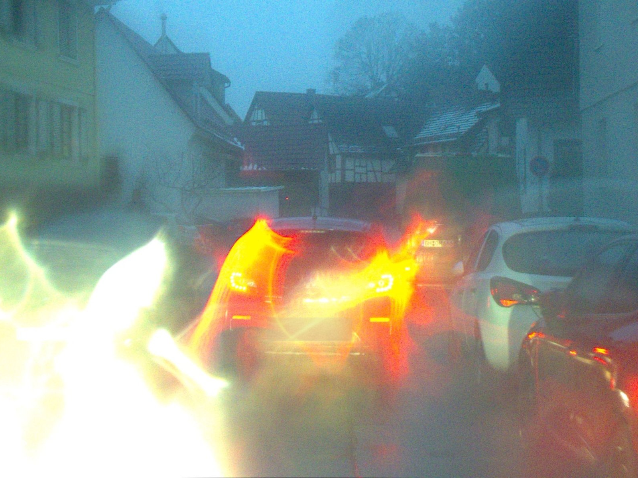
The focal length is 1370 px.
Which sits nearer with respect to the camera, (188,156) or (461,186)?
(461,186)

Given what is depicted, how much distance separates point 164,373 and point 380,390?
2551mm

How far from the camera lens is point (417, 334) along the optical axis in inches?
459

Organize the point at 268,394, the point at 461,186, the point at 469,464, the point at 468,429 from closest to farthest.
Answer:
the point at 469,464
the point at 468,429
the point at 268,394
the point at 461,186

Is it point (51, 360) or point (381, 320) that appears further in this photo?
point (51, 360)

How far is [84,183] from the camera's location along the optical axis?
122 feet

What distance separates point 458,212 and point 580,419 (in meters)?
15.1

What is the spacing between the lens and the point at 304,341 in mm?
11538

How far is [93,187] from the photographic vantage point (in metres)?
37.8

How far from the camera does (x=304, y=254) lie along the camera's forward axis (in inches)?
458

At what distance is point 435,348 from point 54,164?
24895 mm

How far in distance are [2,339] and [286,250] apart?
3.23 m

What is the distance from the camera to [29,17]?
112ft

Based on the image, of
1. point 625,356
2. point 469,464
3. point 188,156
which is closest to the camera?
point 625,356

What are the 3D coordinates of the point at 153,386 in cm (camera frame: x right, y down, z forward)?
(-160, 143, 1323)

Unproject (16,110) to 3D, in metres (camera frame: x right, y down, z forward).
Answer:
(-7.24, -3.06, 32.62)

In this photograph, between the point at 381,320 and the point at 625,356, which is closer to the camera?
the point at 625,356

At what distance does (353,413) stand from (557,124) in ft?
92.2

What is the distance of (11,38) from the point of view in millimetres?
32553

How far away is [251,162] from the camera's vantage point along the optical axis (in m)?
68.1

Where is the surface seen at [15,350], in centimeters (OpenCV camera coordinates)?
(-290, 106, 1303)

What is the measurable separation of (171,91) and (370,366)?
45419 mm

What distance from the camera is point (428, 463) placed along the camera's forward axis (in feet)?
27.3
